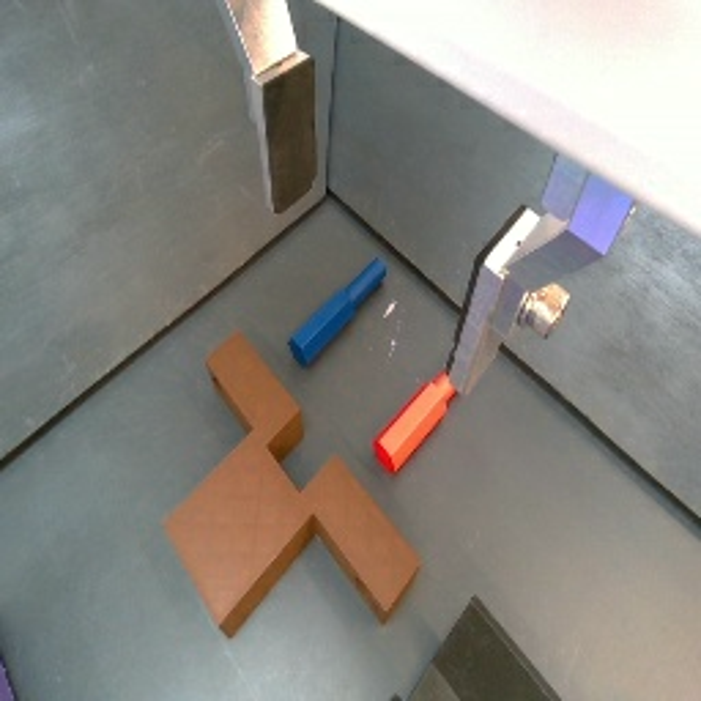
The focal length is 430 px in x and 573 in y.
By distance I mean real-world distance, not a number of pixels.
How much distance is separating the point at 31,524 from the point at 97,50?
25.9cm

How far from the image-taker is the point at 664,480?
0.950 ft

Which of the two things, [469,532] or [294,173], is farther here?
[469,532]

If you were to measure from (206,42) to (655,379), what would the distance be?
1.297ft

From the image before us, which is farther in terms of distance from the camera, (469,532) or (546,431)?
(546,431)

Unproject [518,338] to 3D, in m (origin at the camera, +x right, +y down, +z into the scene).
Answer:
(0.140, -0.009, 0.340)

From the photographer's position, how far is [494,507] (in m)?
0.291

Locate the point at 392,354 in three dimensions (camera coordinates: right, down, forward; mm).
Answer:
(41, 1, 350)

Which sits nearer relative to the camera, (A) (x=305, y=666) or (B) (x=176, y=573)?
(A) (x=305, y=666)

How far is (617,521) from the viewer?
286 millimetres

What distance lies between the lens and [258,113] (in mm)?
155

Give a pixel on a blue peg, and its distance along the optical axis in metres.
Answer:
(335, 310), 0.343 metres

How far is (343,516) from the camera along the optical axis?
0.258 meters

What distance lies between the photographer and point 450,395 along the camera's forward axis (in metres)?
0.317

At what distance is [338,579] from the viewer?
0.890 ft

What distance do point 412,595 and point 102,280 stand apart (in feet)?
0.925

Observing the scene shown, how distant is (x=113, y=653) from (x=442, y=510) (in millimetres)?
214

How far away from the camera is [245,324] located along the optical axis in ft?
1.193

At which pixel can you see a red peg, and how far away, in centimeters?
(414, 428), 29.7 centimeters
